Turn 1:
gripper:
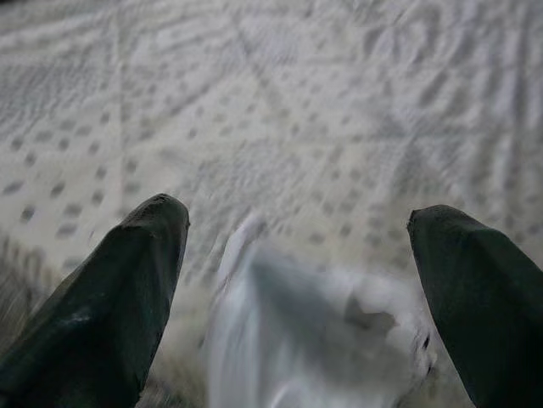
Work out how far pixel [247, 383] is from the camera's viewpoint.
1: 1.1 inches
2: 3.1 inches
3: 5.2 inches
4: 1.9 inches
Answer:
3
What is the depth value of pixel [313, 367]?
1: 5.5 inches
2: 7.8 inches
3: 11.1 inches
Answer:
1
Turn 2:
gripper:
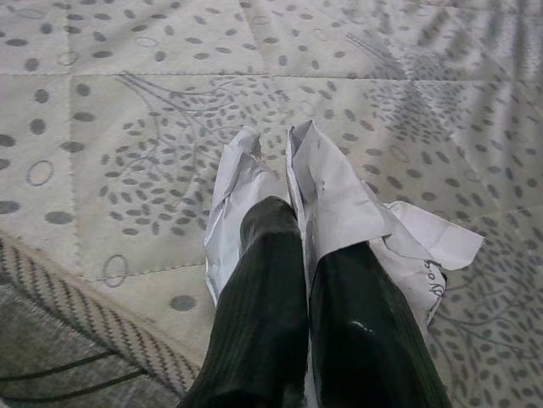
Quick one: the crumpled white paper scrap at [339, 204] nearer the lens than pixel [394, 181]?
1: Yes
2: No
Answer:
1
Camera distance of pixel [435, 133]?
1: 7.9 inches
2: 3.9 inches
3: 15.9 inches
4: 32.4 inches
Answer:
1
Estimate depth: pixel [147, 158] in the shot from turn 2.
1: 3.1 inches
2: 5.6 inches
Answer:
2
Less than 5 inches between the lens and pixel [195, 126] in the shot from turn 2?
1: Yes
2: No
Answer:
2
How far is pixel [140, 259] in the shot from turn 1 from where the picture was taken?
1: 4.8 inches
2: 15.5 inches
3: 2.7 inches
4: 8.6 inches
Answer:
3
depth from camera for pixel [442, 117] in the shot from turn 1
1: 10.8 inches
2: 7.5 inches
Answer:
1
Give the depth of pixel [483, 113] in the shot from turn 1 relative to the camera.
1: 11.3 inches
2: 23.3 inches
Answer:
1
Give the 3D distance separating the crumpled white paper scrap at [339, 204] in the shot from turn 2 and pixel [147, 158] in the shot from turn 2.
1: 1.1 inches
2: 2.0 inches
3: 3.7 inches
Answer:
3
